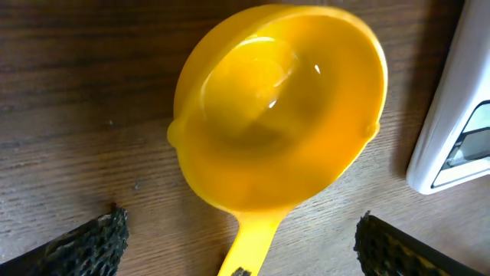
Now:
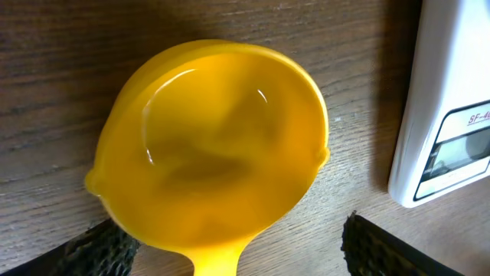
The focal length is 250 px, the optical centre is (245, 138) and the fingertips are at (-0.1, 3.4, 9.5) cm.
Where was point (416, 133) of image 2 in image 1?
[445, 121]
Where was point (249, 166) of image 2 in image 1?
[292, 139]
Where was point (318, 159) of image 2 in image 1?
[367, 134]
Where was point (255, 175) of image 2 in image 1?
[296, 150]
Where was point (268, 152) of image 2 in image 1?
[312, 126]
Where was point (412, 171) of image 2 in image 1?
[435, 158]
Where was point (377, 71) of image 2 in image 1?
[414, 58]
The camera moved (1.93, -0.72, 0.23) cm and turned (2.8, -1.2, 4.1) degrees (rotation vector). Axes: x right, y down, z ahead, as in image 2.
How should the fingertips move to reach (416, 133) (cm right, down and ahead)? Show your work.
In image 1: (445, 121)
Lens distortion: small
Corrected for the turn = (445, 121) rotated by (-2.8, 1.2, -4.1) degrees = (452, 118)
Parallax in x = 452 − 416 = 36 px
Pixels from centre = 452 − 245 = 207 px
Depth = (focal length × move right − pixels from centre × move ahead) ÷ parallax = (250 × 1.93 − 207 × 0.23) ÷ 36 = (482.5 − 47.61) ÷ 36 = 434.89 ÷ 36 = 12.1 cm
Right of the camera = (x − centre x) × depth ÷ focal length = (416 − 245) × 12.1 ÷ 250 = 8.3 cm
Down from the camera = (y − centre y) × depth ÷ focal length = (133 − 138) × 12.1 ÷ 250 = -0.2 cm
Offset = (right, down, depth) − fingertips = (8.3, -0.2, 12.1) − (-0.1, 3.4, 9.5) = (8.4, -3.6, 2.6) cm
Between the fingers? no
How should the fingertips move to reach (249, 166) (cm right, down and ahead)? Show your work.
In image 1: (292, 139)
Lens distortion: small
Corrected for the turn = (292, 139) rotated by (-2.8, 1.2, -4.1) degrees = (298, 148)
Parallax in x = 298 − 249 = 49 px
Pixels from centre = 298 − 245 = 53 px
Depth = (focal length × move right − pixels from centre × move ahead) ÷ parallax = (250 × 1.93 − 53 × 0.23) ÷ 49 = (482.5 − 12.19) ÷ 49 = 470.31 ÷ 49 = 9.6 cm
Right of the camera = (x − centre x) × depth ÷ focal length = (249 − 245) × 9.6 ÷ 250 = 0.2 cm
Down from the camera = (y − centre y) × depth ÷ focal length = (166 − 138) × 9.6 ÷ 250 = 1.1 cm
Offset = (right, down, depth) − fingertips = (0.2, 1.1, 9.6) − (-0.1, 3.4, 9.5) = (0.3, -2.3, 0.1) cm
Between the fingers? no
